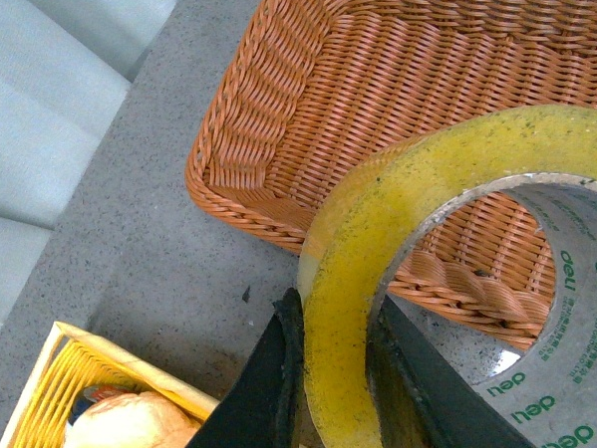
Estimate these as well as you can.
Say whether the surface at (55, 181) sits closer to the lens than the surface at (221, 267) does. no
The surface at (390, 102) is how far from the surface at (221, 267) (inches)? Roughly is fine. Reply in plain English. Roughly 7 inches in a straight line.
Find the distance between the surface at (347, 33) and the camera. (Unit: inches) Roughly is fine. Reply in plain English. 13 inches, roughly.
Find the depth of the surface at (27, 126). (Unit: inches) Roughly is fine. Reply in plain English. Looks like 13 inches.
